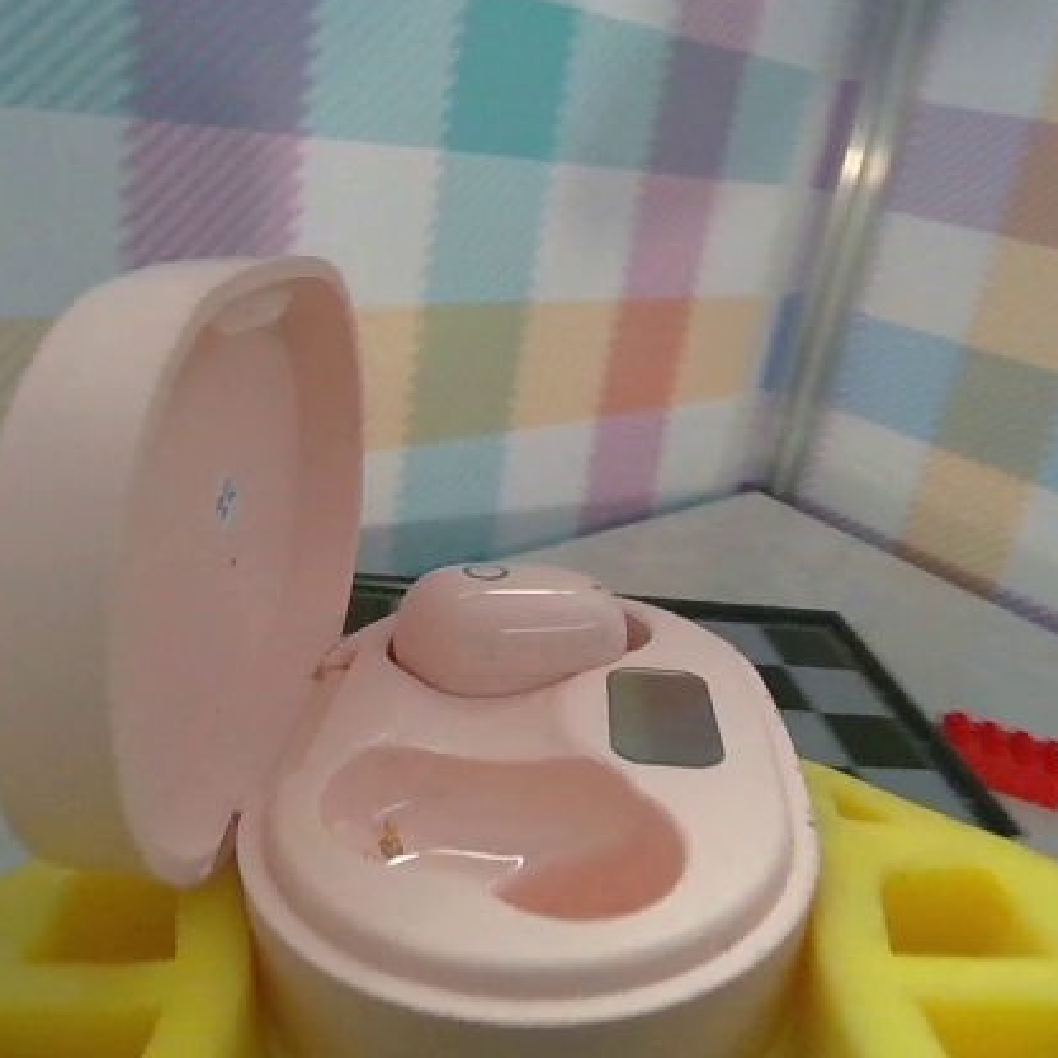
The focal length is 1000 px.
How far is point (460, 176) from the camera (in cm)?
56.6
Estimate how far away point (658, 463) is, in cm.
80.6
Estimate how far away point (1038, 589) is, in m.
0.783
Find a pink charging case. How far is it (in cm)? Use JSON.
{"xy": [572, 866], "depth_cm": 6.5}
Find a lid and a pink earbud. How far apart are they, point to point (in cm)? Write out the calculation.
Lid: pixel (115, 759), depth ≈ 5.0 cm
Pink earbud: pixel (480, 627), depth ≈ 8.5 cm
Difference in the image plane ≈ 1.7 cm
Depth difference = 8.5 - 5.0 = 3.5 cm
Distance = √(difference in the image plane² + depth difference²) = √(1.7² + 3.5²) = 3.9 cm
